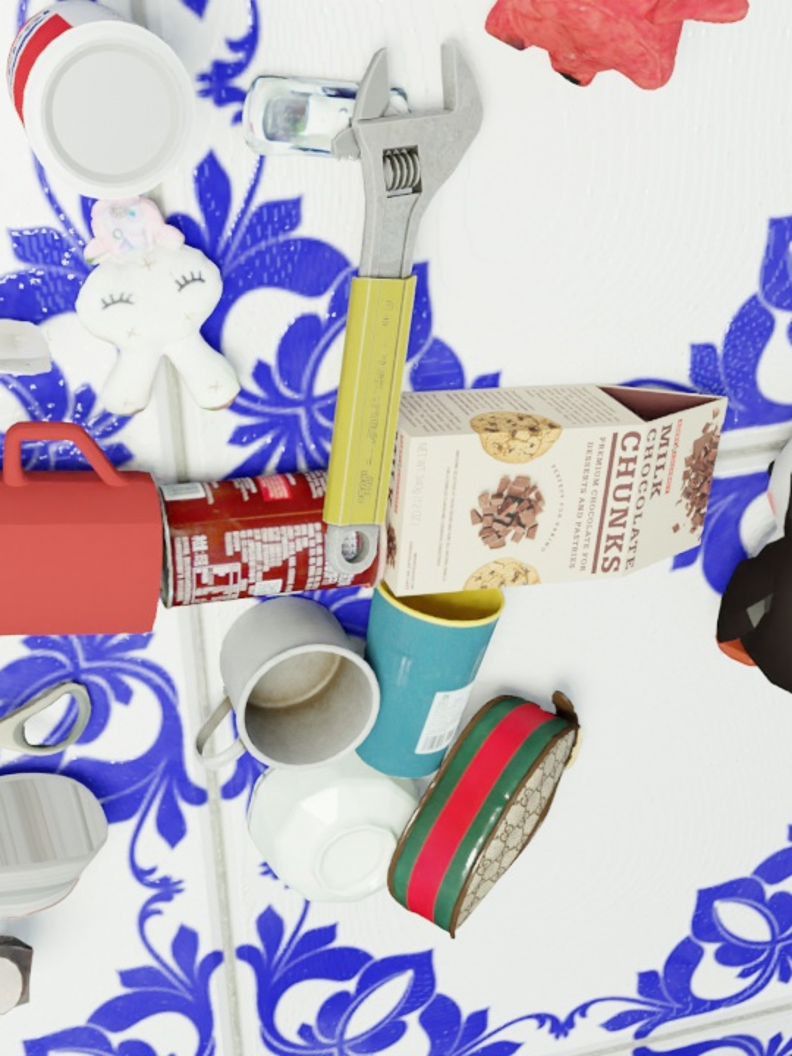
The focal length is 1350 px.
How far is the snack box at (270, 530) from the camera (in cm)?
74.8
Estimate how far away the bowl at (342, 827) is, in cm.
85.8
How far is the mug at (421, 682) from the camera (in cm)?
81.2
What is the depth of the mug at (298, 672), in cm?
79.3
